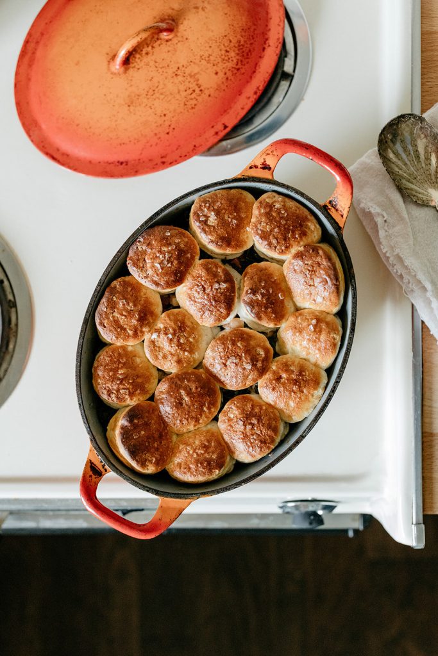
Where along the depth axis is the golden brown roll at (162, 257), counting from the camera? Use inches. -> Approx. 30 in
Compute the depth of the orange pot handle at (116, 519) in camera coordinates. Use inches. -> Approx. 29 in
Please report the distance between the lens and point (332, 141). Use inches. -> Approx. 33 in
